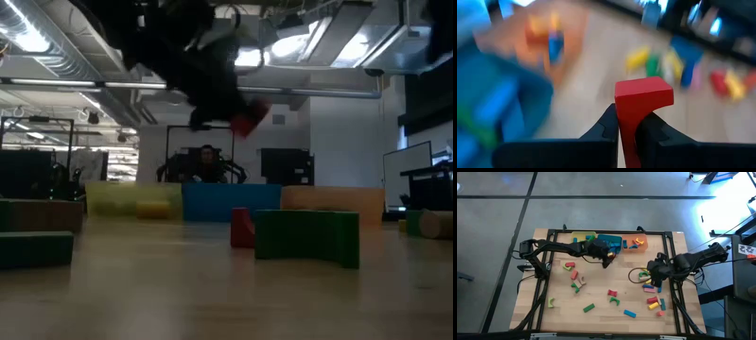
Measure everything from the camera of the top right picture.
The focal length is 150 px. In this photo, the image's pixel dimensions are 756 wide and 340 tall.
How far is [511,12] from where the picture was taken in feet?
1.16

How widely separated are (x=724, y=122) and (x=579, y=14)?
0.46 meters

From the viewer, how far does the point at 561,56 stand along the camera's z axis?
1.007 ft

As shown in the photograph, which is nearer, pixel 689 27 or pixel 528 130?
pixel 528 130

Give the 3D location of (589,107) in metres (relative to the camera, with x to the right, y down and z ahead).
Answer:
(-0.034, 0.040, 0.277)

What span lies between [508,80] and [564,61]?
114 millimetres

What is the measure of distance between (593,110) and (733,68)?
0.47 m

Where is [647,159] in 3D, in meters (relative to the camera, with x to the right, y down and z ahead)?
(0.019, 0.036, 0.073)

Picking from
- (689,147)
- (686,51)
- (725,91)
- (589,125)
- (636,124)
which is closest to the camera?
(689,147)

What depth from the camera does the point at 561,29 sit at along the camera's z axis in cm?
35.5

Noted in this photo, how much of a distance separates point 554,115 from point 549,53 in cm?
12.6

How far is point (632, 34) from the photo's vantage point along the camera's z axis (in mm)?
444

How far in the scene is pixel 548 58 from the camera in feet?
1.00

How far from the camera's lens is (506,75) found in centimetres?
23.5

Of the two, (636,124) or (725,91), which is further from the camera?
(725,91)

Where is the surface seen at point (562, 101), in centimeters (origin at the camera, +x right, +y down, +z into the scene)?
(-8.1, 3.0, 27.2)

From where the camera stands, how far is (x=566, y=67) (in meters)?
0.32

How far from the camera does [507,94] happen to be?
22.6cm

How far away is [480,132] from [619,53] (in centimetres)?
30.7

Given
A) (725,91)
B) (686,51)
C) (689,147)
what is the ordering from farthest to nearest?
(686,51), (725,91), (689,147)

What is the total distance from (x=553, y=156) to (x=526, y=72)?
0.21 m

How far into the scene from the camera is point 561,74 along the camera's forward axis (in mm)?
304

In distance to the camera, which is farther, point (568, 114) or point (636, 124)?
point (568, 114)
